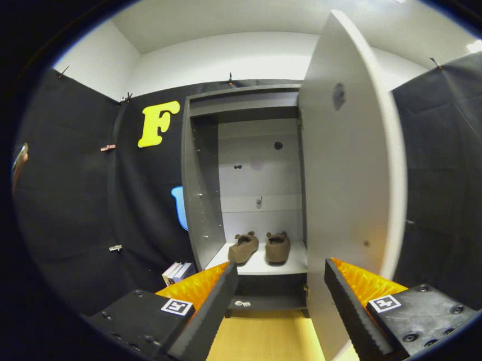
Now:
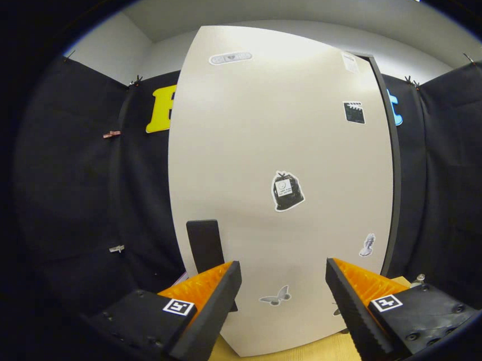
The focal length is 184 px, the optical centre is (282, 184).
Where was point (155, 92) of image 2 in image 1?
[144, 110]
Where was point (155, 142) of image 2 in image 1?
[146, 156]
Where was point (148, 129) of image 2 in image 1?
[140, 144]
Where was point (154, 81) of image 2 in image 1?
[143, 99]
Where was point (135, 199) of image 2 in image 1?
[131, 204]
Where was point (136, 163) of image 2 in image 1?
[131, 173]
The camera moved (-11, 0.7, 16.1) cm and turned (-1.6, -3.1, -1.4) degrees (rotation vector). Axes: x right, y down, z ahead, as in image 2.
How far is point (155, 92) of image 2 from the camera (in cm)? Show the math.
Same point in image 1: (144, 110)
Lens distortion: too large to triangulate
Depth by eye ≈ 77.3 cm
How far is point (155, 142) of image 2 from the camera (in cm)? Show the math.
Same point in image 1: (146, 156)
Lens distortion: too large to triangulate
Depth by eye ≈ 78.9 cm
